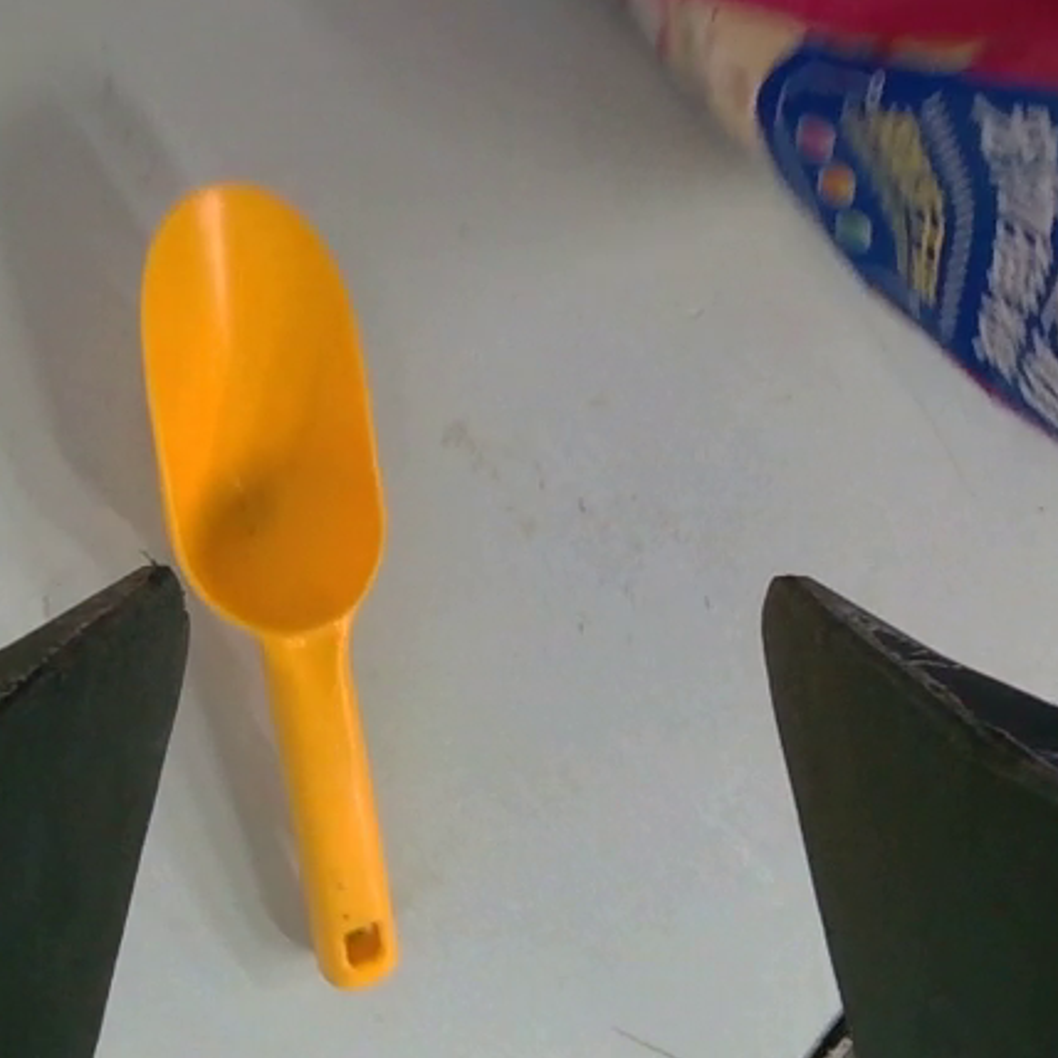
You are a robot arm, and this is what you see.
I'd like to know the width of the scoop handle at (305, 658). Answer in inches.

~0.9 inches

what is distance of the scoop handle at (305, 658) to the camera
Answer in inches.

~11.5 inches

